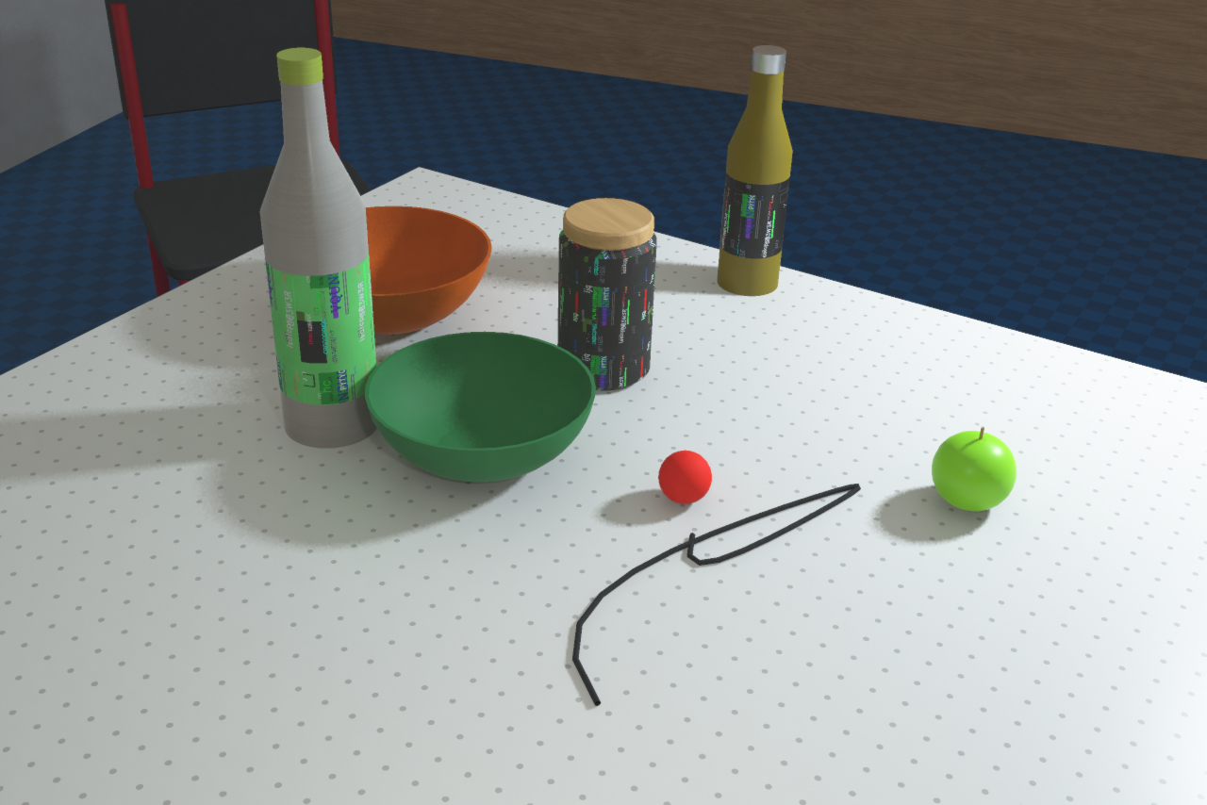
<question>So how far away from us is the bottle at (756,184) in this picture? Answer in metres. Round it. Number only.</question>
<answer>1.24</answer>
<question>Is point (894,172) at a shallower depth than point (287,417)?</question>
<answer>No.</answer>
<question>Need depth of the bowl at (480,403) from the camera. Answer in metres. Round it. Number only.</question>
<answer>1.10</answer>
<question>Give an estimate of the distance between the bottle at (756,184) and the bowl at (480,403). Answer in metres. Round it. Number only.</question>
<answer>0.34</answer>
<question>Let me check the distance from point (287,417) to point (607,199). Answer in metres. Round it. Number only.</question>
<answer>0.32</answer>
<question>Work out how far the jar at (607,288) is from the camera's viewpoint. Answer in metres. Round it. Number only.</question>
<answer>1.08</answer>
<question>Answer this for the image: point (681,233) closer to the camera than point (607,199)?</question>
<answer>No.</answer>
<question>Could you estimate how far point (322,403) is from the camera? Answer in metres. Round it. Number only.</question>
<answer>1.03</answer>
